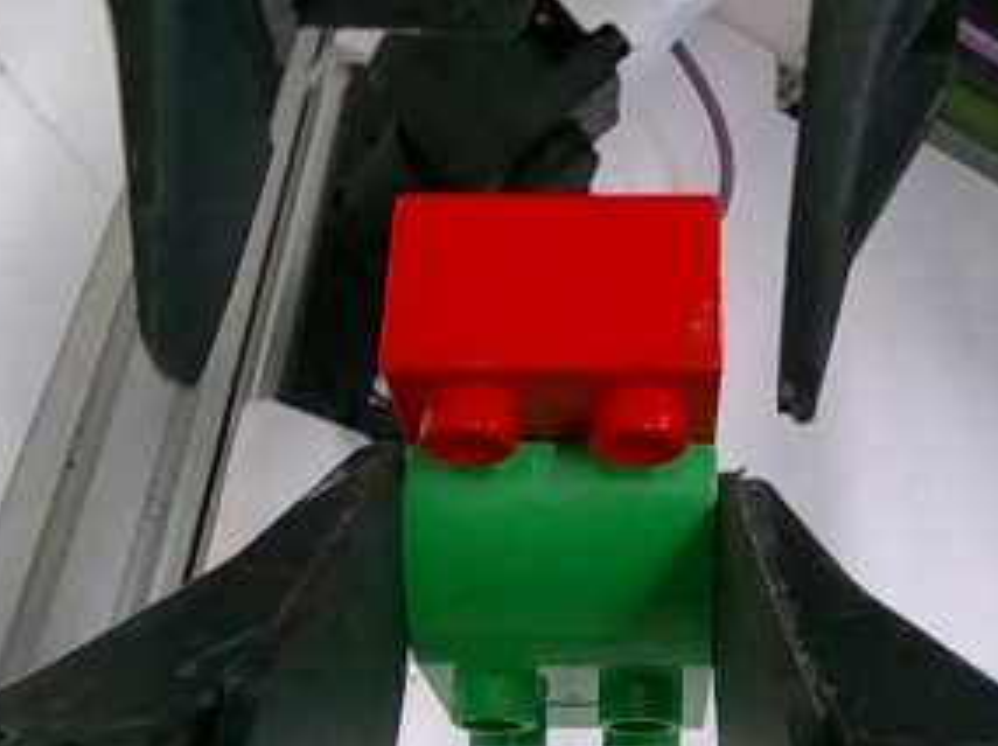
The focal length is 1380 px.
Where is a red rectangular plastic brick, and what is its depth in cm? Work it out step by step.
Position in the image: (551, 316)
Edge pixels: (386, 329), (719, 329)
Span in pixels = 719 - 386 = 333 px
True span: about 3.1 cm
Distance = focal length * true span / span in pixels = 1380 * 3.1 / 333 = 12.8 cm
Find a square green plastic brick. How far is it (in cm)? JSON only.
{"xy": [558, 562], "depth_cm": 13.8}
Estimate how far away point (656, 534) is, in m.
0.138
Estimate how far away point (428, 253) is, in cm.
13.3
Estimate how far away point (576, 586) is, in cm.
13.9
